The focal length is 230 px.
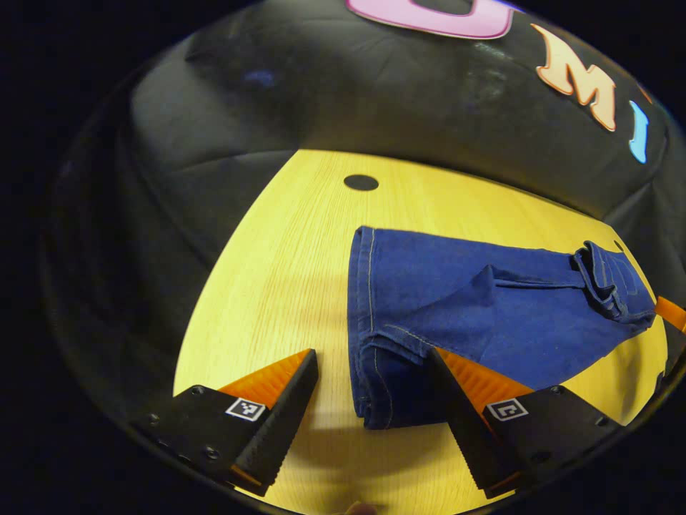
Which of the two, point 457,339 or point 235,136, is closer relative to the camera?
point 457,339

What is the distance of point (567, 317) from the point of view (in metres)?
0.156

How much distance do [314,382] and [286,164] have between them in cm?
34.8

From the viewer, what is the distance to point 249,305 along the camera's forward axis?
0.178 metres

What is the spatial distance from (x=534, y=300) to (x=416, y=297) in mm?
141

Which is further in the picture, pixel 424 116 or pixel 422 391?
pixel 424 116

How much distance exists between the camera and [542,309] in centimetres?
16.8

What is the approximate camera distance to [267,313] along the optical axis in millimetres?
175

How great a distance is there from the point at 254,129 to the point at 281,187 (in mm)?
174

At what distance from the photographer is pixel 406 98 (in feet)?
0.906

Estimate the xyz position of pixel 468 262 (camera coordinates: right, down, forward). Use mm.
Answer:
(131, 5, 214)

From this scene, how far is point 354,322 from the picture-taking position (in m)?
0.171

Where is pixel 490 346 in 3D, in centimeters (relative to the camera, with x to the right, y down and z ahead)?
(11.9, 8.5, 14.7)

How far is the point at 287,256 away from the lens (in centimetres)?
21.6

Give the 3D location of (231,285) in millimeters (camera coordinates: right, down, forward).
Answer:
(-103, 27, 190)

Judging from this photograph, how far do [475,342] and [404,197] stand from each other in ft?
0.755

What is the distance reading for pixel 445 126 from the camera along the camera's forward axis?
312 millimetres

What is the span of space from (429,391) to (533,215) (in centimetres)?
40.6

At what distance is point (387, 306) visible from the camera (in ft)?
0.591

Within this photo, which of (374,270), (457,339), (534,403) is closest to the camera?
(534,403)

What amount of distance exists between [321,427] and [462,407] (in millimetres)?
101

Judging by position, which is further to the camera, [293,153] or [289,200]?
[293,153]

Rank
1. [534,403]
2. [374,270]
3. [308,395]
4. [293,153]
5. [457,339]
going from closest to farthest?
[534,403]
[308,395]
[457,339]
[374,270]
[293,153]
